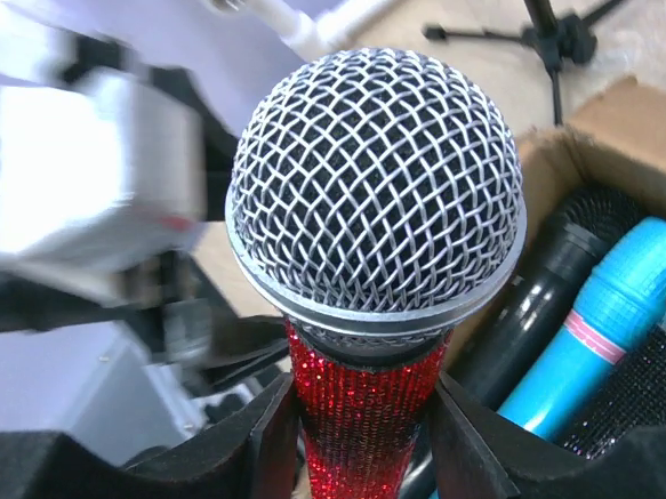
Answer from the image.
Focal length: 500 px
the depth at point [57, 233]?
5.0 inches.
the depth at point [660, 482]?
1.3 inches.
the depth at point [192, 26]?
18.2 inches.
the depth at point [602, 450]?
8.1 inches.
